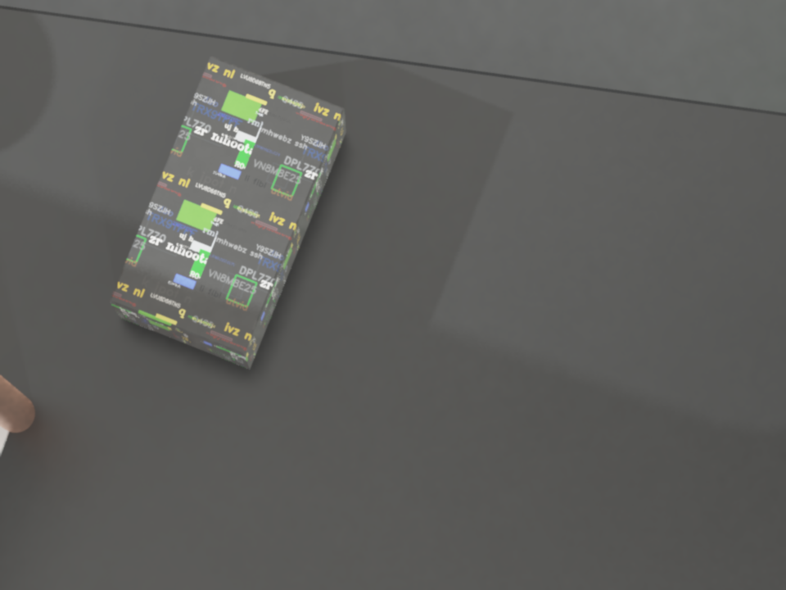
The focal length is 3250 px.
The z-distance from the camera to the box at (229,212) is one hundred fifty-six centimetres.
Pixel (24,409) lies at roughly one hundred fifty-seven centimetres from the camera.
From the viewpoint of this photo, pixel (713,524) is one hundred sixty-one centimetres away.
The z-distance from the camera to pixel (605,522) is one hundred sixty-one centimetres.
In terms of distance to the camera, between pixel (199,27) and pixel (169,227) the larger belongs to pixel (199,27).
